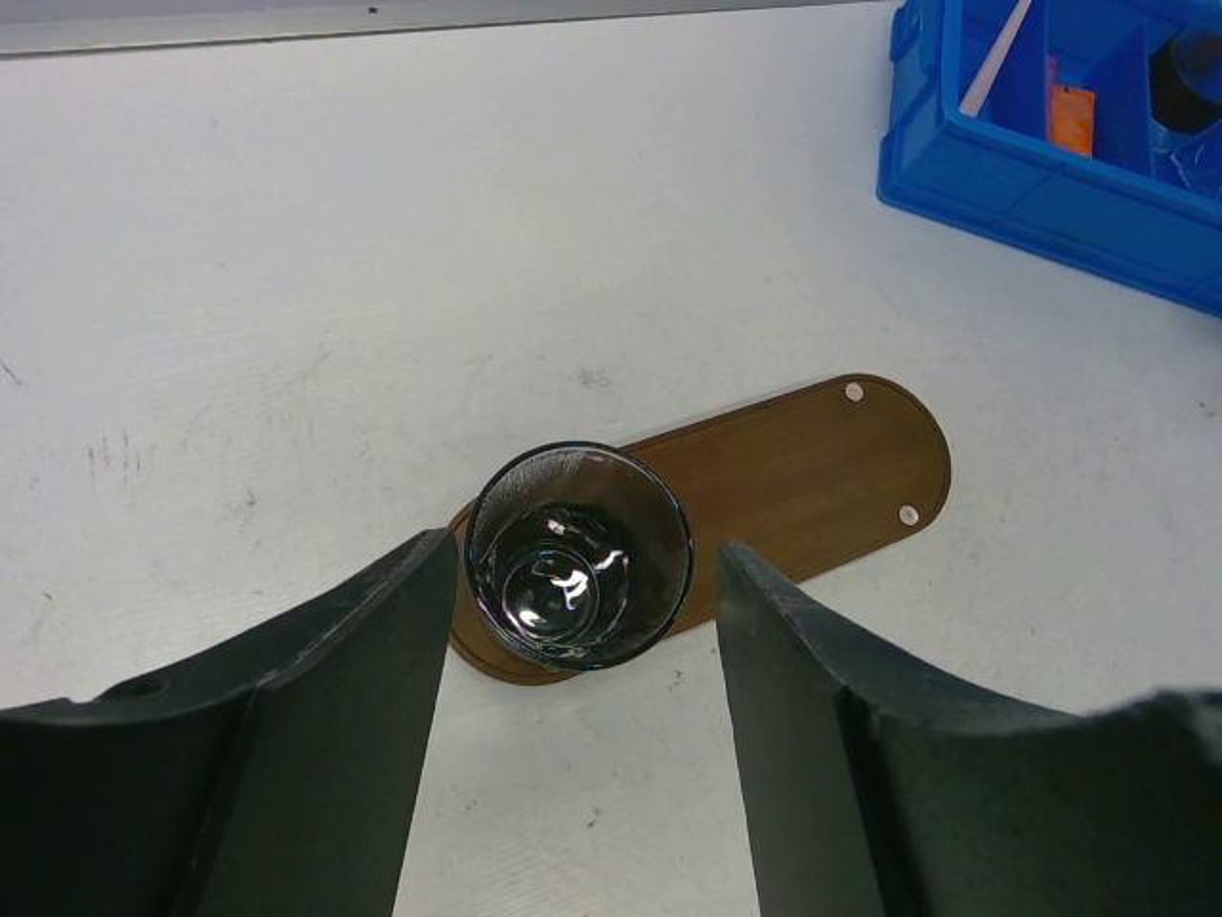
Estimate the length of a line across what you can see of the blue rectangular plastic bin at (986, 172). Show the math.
Actual size ≈ 19.1 cm
Opposite edges: (881, 157), (1154, 157)
Apparent size = 1154 − 881 = 273 px
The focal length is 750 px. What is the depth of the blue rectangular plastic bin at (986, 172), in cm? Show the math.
Distance = focal length × actual size ÷ apparent size = 750 × 19.1 ÷ 273 = 52.5 cm
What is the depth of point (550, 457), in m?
0.277
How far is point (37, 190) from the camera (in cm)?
39.9
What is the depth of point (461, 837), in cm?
35.2
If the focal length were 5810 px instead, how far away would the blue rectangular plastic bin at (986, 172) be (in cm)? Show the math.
Distance = focal length × actual size ÷ apparent size = 5810 × 19.1 ÷ 273 = 406.5 cm
